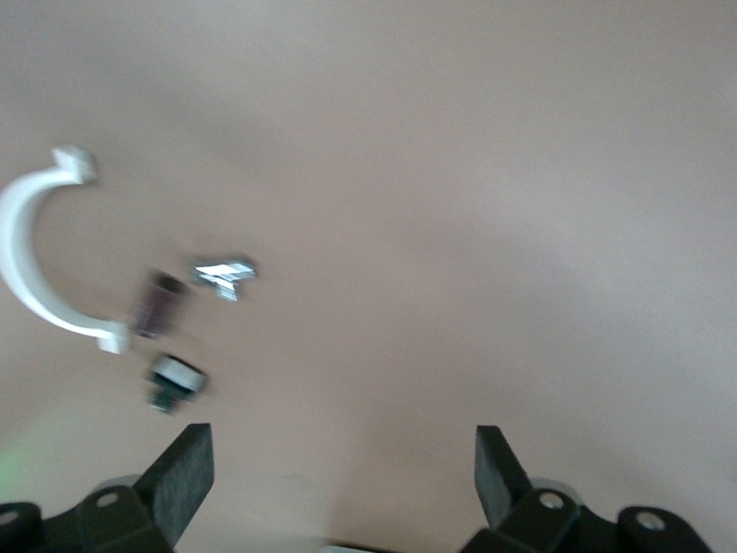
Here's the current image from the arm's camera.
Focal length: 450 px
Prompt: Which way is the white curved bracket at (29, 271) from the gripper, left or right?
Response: left

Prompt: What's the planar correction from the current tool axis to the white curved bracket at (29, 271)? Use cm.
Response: 33 to the left, 5 up

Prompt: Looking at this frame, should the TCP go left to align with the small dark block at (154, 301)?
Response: yes

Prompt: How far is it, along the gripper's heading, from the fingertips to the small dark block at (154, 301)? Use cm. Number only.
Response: 27

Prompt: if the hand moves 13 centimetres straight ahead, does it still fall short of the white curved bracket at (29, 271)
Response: yes

